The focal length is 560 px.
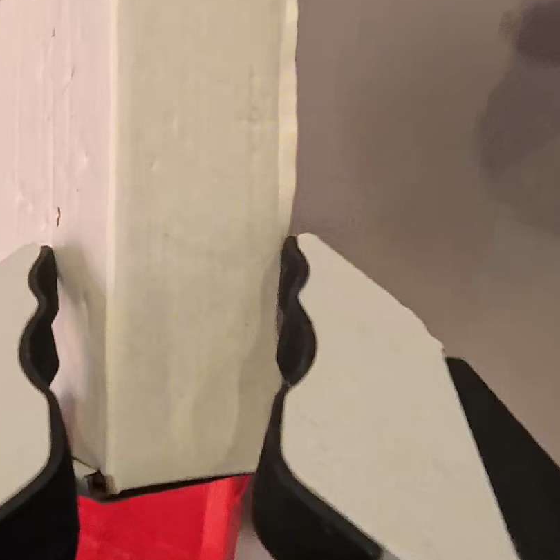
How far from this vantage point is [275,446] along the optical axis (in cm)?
7.6

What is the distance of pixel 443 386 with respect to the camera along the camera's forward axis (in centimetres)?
9.1

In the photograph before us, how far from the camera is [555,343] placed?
12.91 inches

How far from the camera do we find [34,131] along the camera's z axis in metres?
0.142

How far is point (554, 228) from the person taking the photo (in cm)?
32.3

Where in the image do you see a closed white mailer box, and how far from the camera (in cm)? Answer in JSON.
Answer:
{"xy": [150, 55], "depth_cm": 11.5}

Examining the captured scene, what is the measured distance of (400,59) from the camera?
333mm

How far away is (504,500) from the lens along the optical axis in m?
0.075
